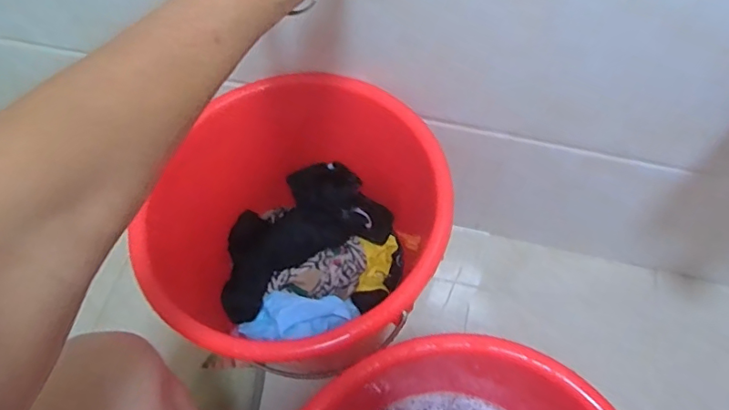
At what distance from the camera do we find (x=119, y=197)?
243 millimetres

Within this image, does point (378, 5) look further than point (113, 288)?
No

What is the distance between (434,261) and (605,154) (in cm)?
28.7

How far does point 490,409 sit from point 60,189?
1.802 feet

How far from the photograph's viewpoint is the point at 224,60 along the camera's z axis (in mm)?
281

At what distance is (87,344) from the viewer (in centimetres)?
40.1

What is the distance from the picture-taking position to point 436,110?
68.9 cm

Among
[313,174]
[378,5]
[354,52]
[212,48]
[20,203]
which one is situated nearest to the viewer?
[20,203]

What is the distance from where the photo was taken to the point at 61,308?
8.95 inches

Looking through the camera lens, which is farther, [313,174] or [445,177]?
[313,174]

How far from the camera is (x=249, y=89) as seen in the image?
0.676 meters

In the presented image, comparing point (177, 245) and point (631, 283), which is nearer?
point (177, 245)

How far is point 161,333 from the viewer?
34.58 inches

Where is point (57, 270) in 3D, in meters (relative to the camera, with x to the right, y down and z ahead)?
(-0.128, 0.027, 0.220)

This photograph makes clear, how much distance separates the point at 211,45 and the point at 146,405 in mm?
270

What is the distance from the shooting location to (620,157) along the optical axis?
670 millimetres

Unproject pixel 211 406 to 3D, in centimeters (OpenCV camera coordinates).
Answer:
(-22.4, 29.6, 77.2)

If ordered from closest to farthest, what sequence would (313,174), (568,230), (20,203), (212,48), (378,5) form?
(20,203) < (212,48) < (378,5) < (313,174) < (568,230)

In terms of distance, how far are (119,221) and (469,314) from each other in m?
0.753

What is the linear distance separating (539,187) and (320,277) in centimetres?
40.1

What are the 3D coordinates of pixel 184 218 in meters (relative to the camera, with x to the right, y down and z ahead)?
(-0.241, 0.018, 0.707)

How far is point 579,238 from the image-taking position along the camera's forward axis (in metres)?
0.917

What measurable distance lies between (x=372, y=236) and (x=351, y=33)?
324 millimetres
